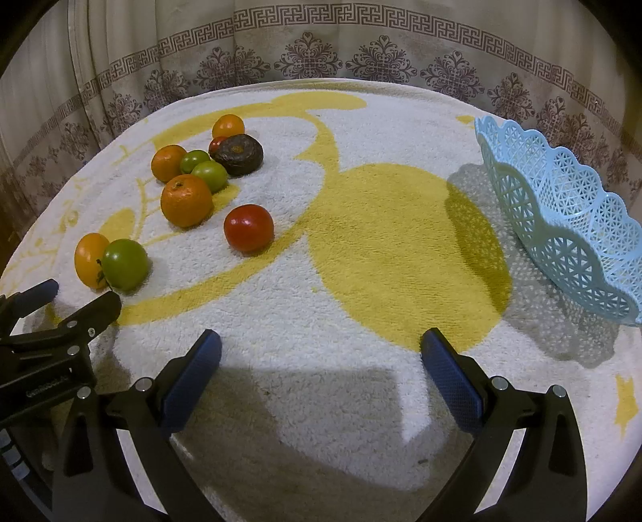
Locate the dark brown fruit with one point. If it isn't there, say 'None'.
<239, 149>
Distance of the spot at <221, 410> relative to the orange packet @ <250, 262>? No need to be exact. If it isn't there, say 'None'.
None
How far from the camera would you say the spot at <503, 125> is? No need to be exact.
15 centimetres
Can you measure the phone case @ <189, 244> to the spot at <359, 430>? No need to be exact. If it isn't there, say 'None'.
None
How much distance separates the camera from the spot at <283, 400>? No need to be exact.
10 centimetres
